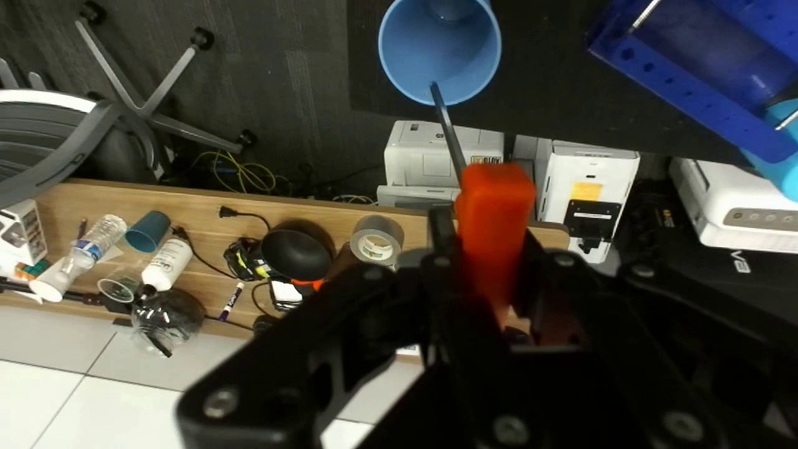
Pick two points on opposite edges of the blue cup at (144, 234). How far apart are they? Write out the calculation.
Physical size ≈ 10.2 cm
Edge pixels: (135, 249), (159, 212)
Apparent size = √((159 − 135)² + (249 − 212)²) = 44 px
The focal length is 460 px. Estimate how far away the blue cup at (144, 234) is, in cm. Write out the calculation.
Depth = focal length × physical size / apparent size = 460 × 10.2 / 44 = 106.6 cm
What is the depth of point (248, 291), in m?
1.200
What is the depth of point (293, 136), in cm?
176.2
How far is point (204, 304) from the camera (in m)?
1.293
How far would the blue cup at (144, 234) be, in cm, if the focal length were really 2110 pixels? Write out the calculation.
Depth = focal length × physical size / apparent size = 2110 × 10.2 / 44 = 489.1 cm
